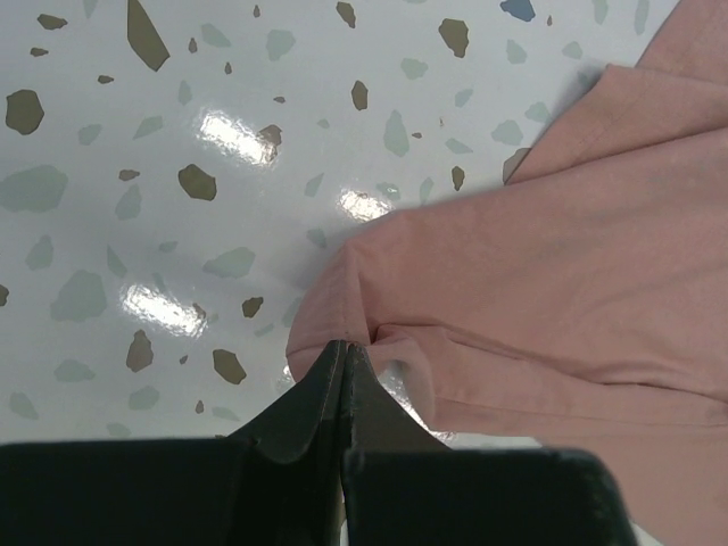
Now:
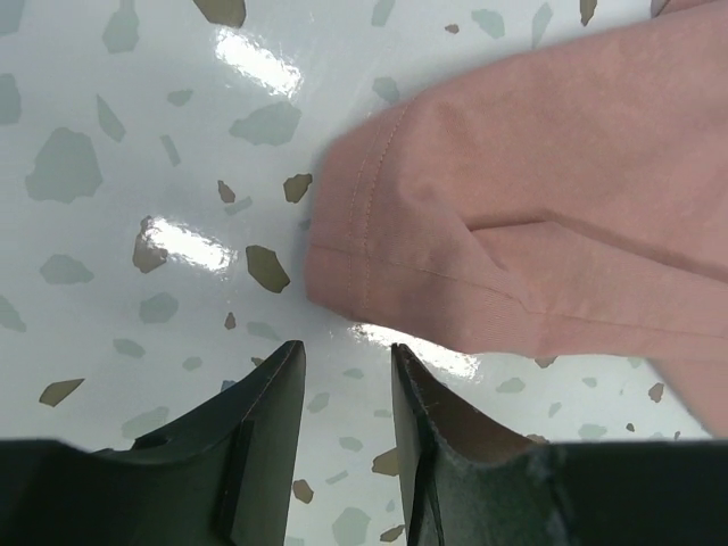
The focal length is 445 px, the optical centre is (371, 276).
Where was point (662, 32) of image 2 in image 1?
[508, 197]
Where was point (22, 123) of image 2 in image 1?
[52, 267]
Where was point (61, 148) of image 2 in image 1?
[79, 283]
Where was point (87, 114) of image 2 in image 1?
[99, 260]
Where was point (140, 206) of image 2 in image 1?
[135, 322]
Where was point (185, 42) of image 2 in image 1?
[173, 210]
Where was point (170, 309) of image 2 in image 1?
[152, 399]
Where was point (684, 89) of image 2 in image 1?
[530, 231]
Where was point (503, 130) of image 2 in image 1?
[403, 262]
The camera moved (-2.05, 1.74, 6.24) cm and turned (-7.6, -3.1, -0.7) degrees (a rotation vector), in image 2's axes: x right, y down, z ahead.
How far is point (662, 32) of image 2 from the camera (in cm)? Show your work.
In image 1: (508, 197)
Lens distortion: small
Corrected for the turn = (508, 197) rotated by (7.6, 3.1, 0.7) degrees = (541, 134)
Parallax in x = 541 - 662 = -121 px
Pixels from centre = 541 - 371 = 170 px
Depth = (focal length × move right - pixels from centre × move ahead) / parallax = (445 × (-2.05) - 170 × 6.24) / (-121) = (-912.25 - 1060.8) / (-121) = -1973.05 / (-121) = 16.3 cm
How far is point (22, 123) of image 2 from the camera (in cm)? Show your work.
In image 1: (52, 267)
Lens distortion: small
Corrected for the turn = (52, 267) rotated by (7.6, 3.1, 0.7) degrees = (84, 205)
Parallax in y = 205 - 123 = 82 px
Pixels from centre = 205 - 276 = -71 px
Depth = (focal length × move down - pixels from centre × move ahead) / parallax = (445 × 1.74 - (-71) × 6.24) / 82 = (774.3 - (-443.04)) / 82 = 1217.34 / 82 = 14.8 cm
